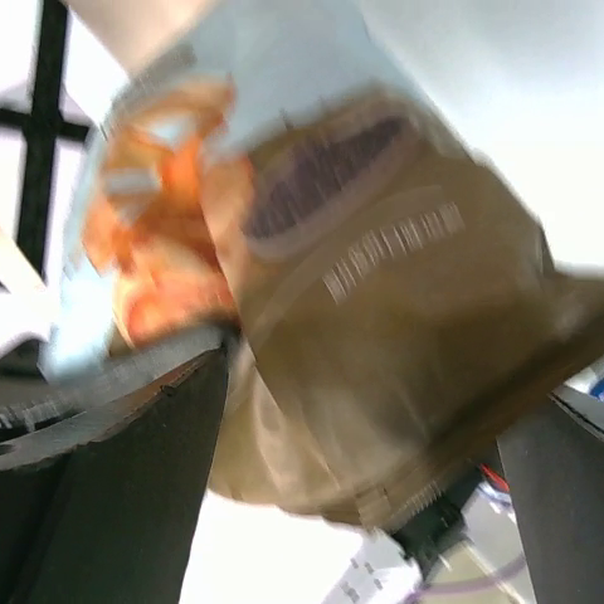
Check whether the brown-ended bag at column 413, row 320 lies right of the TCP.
Yes
